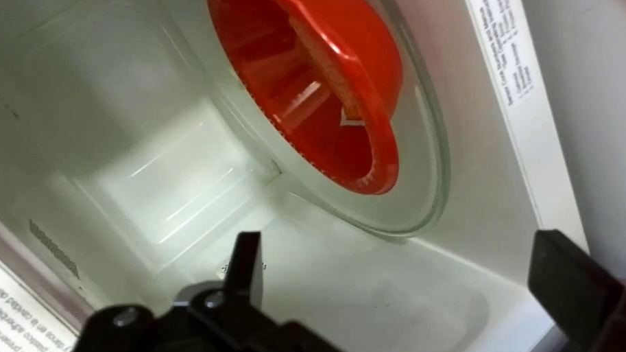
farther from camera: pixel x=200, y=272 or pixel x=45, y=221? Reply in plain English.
Depth comparison of pixel x=200, y=272 and pixel x=45, y=221: the farther is pixel x=200, y=272.

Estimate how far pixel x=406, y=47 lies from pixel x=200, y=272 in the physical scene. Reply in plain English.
Pixel x=200, y=272 and pixel x=406, y=47 sit about 446 mm from each other.

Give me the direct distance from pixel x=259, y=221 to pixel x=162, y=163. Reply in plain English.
A straight line from pixel x=259, y=221 to pixel x=162, y=163 would be 142 mm long.

